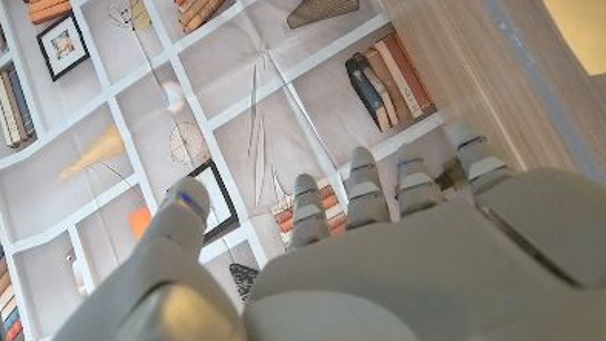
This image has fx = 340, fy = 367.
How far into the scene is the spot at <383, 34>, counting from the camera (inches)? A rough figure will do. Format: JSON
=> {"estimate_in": 21}
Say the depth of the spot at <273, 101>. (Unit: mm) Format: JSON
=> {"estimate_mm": 541}
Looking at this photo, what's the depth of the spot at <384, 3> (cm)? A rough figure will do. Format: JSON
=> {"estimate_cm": 51}
